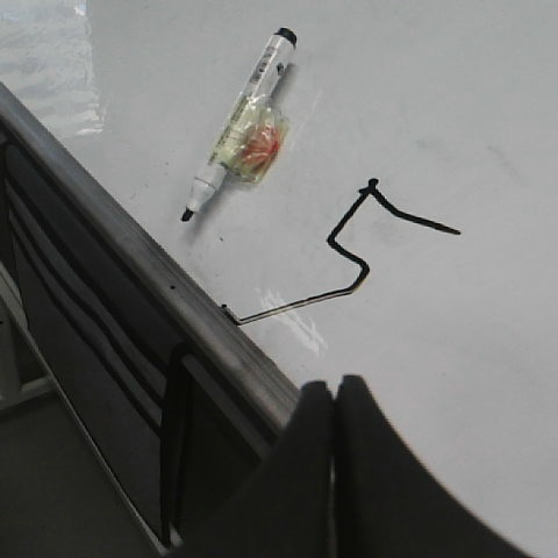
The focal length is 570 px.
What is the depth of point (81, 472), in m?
1.111
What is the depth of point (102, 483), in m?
1.089
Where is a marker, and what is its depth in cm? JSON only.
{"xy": [271, 66], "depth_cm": 35.4}
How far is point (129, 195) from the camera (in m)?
0.385
